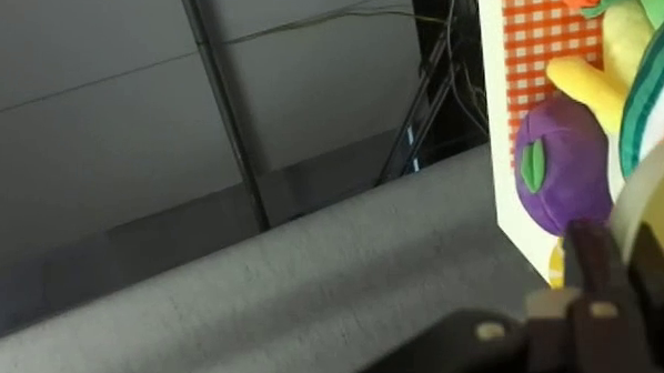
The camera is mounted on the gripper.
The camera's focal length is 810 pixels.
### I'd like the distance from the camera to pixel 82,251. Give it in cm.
Around 336.4 cm.

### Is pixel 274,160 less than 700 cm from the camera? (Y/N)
Y.

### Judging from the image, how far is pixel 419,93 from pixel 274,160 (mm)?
Around 664 mm.

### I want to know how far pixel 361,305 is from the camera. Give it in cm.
Around 175.6 cm.

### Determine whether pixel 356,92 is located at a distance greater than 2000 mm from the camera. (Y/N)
Y.

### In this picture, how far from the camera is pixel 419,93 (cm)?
Around 342.5 cm.

